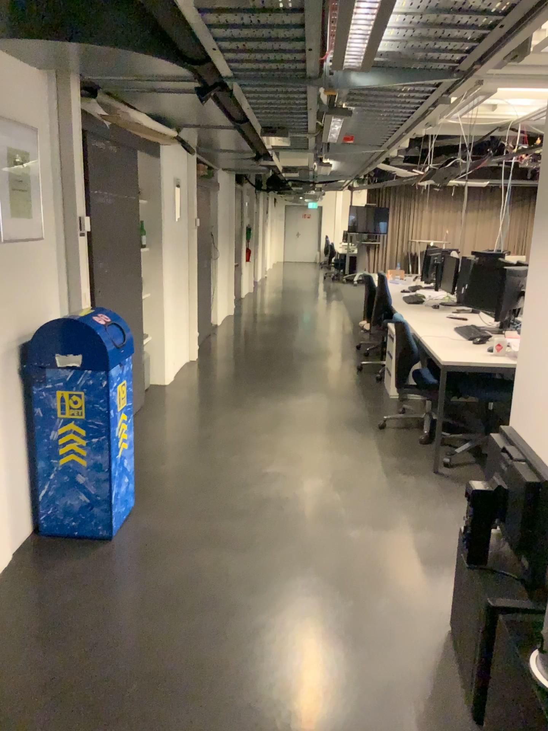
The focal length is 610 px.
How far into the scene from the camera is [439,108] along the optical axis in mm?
3236

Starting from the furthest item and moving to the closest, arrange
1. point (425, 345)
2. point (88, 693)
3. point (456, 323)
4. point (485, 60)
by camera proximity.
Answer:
point (456, 323) → point (425, 345) → point (485, 60) → point (88, 693)

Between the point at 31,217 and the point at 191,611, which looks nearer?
the point at 191,611

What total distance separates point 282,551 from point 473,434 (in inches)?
76.3

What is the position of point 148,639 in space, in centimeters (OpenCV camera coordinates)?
(-46, 104, 225)

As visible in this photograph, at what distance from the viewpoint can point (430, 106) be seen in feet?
10.4

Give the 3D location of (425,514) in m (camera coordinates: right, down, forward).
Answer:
(0.82, 0.84, 3.28)

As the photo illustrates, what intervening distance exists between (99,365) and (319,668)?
1576 mm

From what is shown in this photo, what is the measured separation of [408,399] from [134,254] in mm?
2428

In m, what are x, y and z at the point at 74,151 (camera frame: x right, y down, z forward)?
(-1.03, -1.07, 3.15)

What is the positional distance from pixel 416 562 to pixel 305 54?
219cm

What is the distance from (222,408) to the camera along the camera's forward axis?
16.3 ft

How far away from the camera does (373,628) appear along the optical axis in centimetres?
234

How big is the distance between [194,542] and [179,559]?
0.16 metres

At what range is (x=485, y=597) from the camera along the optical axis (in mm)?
1956

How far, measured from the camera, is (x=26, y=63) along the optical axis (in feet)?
8.54

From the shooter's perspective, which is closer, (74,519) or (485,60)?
(485,60)

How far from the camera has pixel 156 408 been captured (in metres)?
4.95

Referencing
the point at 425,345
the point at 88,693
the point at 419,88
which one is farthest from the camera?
the point at 425,345

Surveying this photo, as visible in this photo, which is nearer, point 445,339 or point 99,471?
point 99,471

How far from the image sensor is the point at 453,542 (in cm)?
298

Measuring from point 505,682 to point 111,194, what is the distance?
350 centimetres

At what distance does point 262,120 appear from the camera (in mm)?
3631
